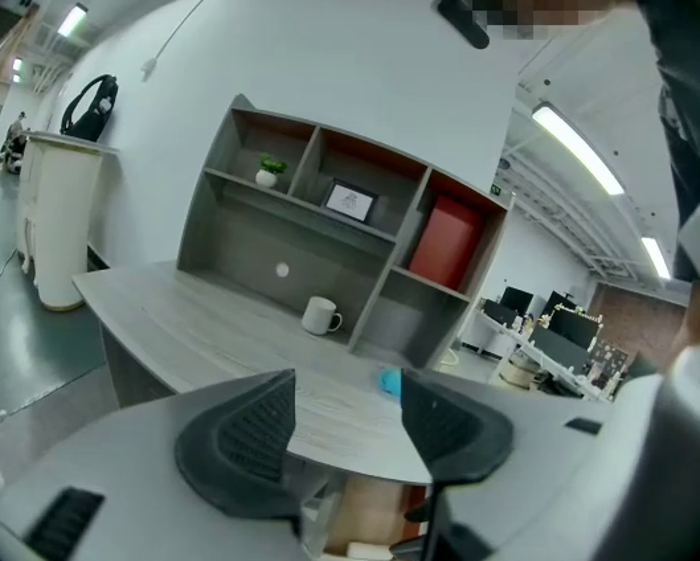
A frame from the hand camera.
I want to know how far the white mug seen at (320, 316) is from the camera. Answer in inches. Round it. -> 23
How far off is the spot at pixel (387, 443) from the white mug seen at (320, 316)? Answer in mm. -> 364
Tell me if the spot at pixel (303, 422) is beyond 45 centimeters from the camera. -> No
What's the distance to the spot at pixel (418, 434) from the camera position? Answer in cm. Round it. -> 8
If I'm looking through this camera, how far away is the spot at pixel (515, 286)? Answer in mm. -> 3109
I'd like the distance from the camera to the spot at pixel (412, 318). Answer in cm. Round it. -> 66
